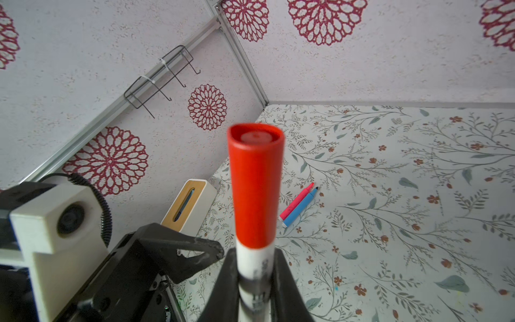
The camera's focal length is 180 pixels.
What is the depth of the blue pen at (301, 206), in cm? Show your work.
True size ≈ 12.0 cm
Edge pixels: (283, 226), (317, 189)
Size in the image = √((317 - 283)² + (226 - 189)²) = 50 px
Depth = focal length · true size / size in the image = 180 · 12.0 / 50 = 43.2 cm
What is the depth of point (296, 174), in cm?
51.1
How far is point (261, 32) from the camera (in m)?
0.628
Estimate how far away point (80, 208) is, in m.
0.118
